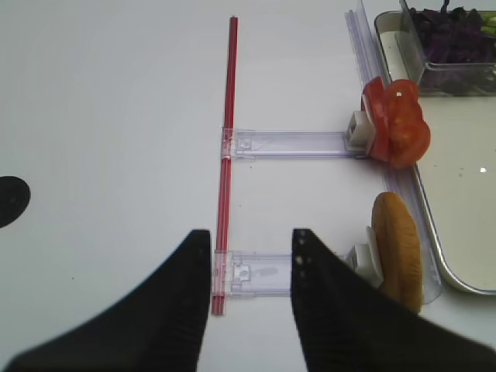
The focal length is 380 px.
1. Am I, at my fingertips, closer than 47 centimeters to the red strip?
Yes
